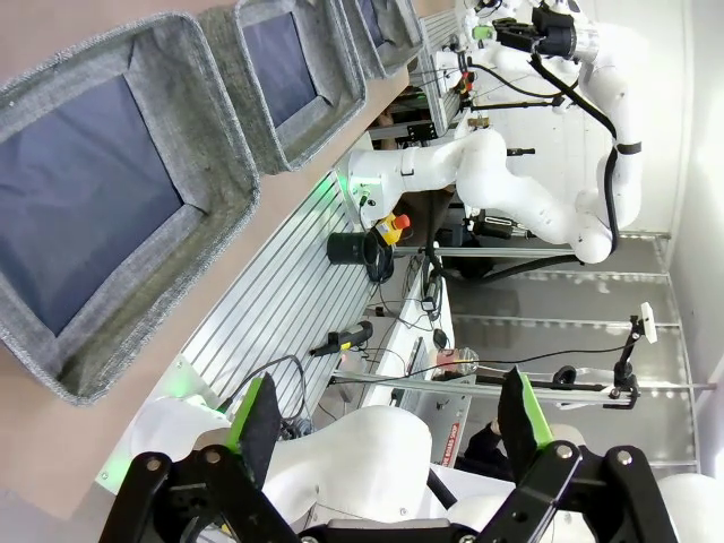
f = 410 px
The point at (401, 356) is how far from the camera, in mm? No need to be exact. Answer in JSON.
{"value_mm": 1150}
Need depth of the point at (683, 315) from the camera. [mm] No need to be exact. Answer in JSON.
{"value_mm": 2671}
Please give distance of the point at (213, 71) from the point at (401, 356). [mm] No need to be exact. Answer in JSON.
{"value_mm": 949}
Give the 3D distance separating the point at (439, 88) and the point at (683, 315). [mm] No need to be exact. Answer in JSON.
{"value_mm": 2703}
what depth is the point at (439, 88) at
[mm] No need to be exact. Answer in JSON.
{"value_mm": 1844}
